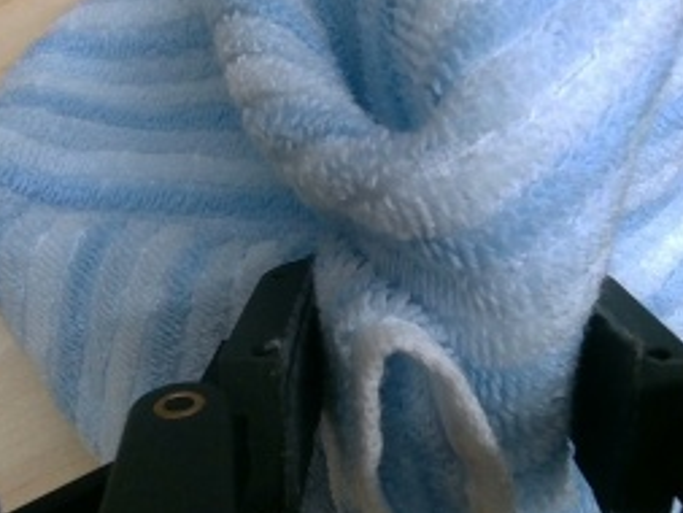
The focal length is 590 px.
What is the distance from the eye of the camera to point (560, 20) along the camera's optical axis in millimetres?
78

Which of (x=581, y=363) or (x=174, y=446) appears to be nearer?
(x=174, y=446)

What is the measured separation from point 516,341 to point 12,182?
10.1 cm

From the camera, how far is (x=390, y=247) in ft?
0.261

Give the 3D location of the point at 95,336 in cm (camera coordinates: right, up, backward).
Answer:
(-4.2, -1.4, -10.3)

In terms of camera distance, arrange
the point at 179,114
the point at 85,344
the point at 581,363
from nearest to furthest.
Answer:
1. the point at 581,363
2. the point at 85,344
3. the point at 179,114

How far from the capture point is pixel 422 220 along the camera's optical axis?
7.4 cm

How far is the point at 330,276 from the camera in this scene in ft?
0.293

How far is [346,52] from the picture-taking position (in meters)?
0.094

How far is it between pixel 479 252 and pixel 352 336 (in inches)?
0.86

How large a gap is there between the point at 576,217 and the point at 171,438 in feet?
0.185

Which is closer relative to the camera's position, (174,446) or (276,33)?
(174,446)

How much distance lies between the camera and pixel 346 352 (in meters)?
0.083

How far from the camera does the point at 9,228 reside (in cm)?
11.2

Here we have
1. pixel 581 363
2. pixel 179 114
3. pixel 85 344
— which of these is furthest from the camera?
pixel 179 114

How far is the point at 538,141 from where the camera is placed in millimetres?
73

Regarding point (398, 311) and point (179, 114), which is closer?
point (398, 311)

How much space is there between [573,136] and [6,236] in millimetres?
100

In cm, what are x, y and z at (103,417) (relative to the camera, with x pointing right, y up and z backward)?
(-4.1, -2.8, -10.3)

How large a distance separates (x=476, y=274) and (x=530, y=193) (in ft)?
0.040

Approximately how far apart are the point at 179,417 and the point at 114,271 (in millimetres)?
49

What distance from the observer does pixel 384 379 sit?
0.083m

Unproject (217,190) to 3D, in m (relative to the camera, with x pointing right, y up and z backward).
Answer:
(-0.025, 0.013, -0.121)
